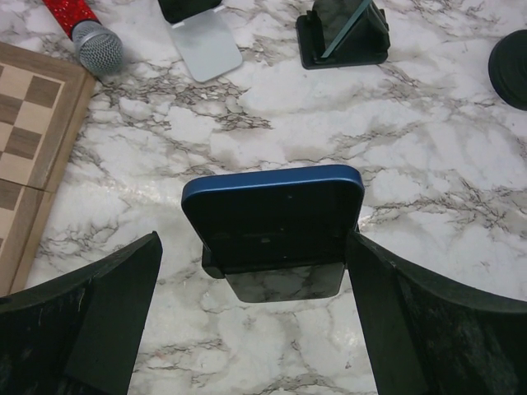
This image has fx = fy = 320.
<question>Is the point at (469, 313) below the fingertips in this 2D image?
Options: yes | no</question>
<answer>yes</answer>
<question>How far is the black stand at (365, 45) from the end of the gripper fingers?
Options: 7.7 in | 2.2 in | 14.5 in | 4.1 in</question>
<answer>14.5 in</answer>
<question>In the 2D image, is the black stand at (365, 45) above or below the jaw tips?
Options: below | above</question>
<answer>above</answer>
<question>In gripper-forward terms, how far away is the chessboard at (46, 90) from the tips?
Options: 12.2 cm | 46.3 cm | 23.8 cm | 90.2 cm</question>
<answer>23.8 cm</answer>
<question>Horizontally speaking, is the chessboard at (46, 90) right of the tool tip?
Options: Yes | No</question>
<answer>No</answer>
